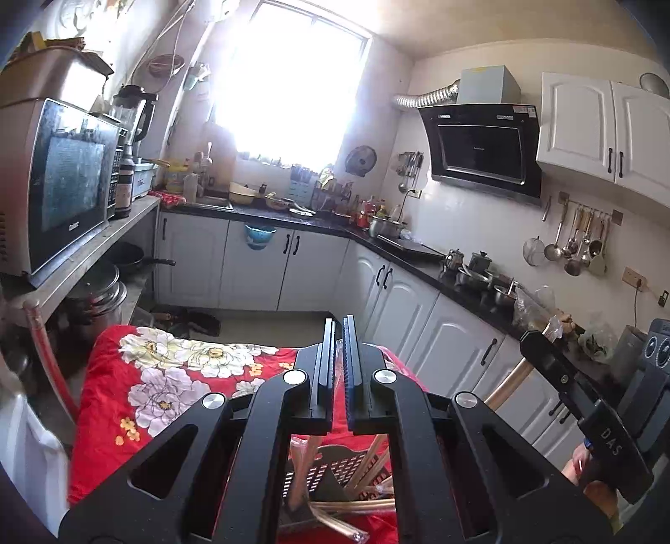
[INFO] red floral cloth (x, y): (168, 402)
